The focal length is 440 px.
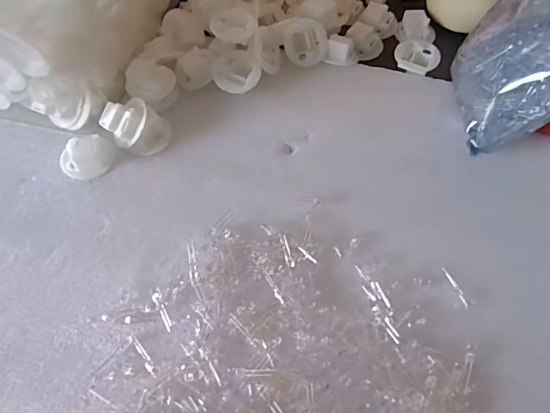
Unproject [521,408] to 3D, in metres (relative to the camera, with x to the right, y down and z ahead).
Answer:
(0.120, 0.098, 0.216)

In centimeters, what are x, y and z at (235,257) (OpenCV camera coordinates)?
(-2.2, 2.9, 25.0)

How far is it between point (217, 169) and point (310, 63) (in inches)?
4.54

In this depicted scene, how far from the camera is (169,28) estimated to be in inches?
12.78

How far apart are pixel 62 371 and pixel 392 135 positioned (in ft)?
0.779

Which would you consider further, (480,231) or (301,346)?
(480,231)

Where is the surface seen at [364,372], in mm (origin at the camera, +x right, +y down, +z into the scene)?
(44, 82, 220)

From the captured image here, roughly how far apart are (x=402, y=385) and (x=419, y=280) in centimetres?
5.8

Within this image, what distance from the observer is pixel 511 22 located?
26.0cm

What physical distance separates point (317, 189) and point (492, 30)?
14.3 centimetres

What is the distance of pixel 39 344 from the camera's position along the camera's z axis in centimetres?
22.9

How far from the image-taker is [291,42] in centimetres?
32.6

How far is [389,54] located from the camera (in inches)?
13.50

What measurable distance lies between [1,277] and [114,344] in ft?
0.260

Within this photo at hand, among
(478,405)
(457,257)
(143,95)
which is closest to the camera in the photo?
(478,405)

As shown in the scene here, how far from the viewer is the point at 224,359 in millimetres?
222

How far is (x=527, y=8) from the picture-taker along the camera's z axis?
0.253 meters

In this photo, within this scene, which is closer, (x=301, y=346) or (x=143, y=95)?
(x=301, y=346)

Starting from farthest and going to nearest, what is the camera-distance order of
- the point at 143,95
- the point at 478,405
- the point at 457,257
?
1. the point at 143,95
2. the point at 457,257
3. the point at 478,405

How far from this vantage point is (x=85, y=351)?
22.7 cm

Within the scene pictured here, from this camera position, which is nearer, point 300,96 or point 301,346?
point 301,346

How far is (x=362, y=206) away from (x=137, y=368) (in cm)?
15.4

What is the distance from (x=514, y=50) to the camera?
25.9 cm
